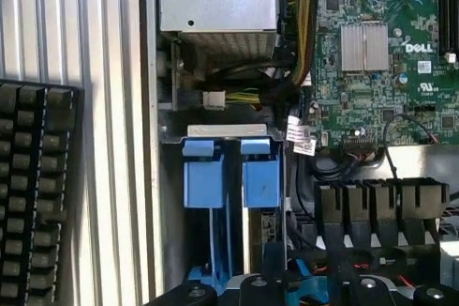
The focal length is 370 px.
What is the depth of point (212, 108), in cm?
26.6
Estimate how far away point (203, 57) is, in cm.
26.1
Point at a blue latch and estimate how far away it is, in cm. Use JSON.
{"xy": [261, 173], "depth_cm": 20.7}
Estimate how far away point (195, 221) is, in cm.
24.4
